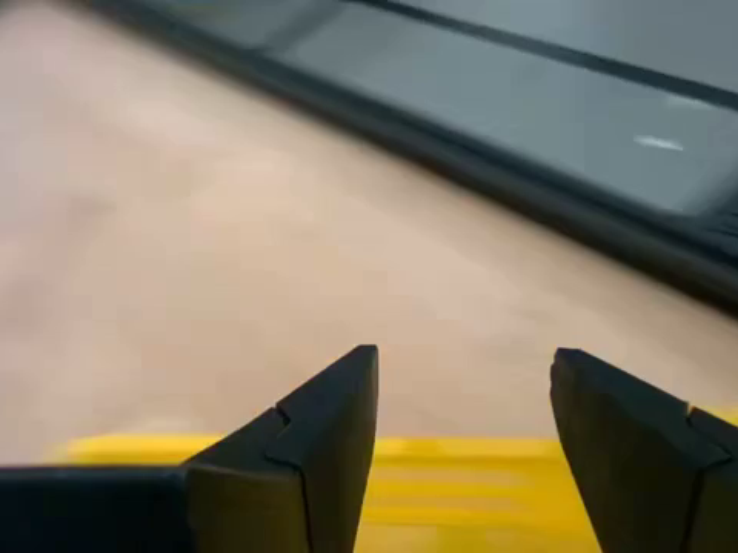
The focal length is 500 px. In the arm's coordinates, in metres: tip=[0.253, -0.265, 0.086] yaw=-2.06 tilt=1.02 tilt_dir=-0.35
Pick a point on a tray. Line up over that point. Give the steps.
Tray: pixel (428, 460)
Going straight down, the gripper lands at: (495, 470)
Gap right in the picture ≈ -0.014 m
Gap up in the picture ≈ -0.010 m
Picture right, in the arm's axes = (cos(yaw), sin(yaw)) = (cos(-2.06), sin(-2.06)) = (-0.470, -0.883)
Picture up, in the arm's axes = (-sin(yaw), cos(yaw)) = (0.883, -0.470)
Move = gap right × picture right + gap up × picture up = -0.014 × (-0.470, -0.883) + (-0.010) × (0.883, -0.470) = (-0.002, 0.017) m
Goal = tip + move = (0.253, -0.265) + (-0.002, 0.017) = (0.251, -0.248) m
Distance to move = √((-0.002)² + 0.017²) = 0.017 m
Lined up before moving (within 0.02 m)? 0.017 < 0.02, so yes
